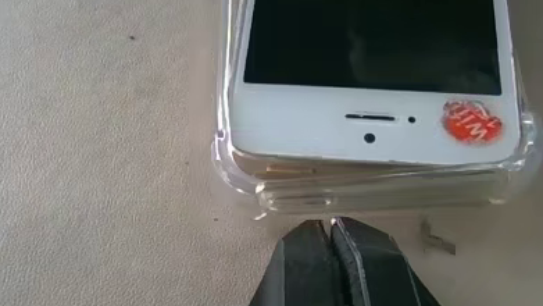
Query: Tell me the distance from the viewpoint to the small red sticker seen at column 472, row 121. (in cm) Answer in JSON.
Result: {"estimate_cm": 10.2}
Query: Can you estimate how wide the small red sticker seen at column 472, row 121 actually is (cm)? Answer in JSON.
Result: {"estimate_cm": 1.1}
